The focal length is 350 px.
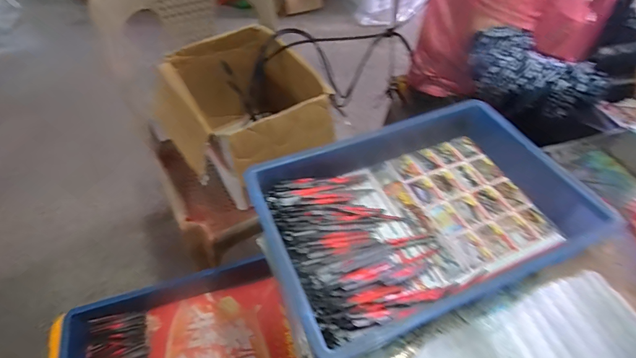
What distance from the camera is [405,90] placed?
998 mm

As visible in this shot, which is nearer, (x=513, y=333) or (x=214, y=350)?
(x=513, y=333)

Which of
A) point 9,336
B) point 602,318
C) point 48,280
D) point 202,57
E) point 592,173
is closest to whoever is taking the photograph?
point 602,318

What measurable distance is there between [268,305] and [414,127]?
1.546 feet

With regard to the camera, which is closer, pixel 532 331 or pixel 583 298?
pixel 532 331

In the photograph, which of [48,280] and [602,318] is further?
[48,280]

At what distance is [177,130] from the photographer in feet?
2.89

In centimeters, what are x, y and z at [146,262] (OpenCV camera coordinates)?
(-54.2, 26.3, 109.4)

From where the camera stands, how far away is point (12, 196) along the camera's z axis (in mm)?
1403

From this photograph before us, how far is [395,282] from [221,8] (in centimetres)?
71.6

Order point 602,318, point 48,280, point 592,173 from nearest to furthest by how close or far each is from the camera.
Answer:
1. point 602,318
2. point 592,173
3. point 48,280

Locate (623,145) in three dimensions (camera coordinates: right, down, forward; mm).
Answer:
(552, -60, 654)

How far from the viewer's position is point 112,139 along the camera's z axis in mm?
1698

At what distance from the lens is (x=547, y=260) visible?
17.35 inches

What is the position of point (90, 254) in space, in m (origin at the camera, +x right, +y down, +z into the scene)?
(-0.735, 0.245, 1.115)

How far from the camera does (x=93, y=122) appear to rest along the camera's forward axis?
165.4cm

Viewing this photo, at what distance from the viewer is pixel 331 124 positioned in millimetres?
678

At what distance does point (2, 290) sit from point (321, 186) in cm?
113.4

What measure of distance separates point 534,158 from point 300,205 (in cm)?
39.0

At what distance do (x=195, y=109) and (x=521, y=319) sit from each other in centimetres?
77.1

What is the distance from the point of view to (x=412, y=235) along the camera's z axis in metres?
0.54

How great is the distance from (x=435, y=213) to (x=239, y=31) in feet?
1.86

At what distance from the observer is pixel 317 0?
2185mm
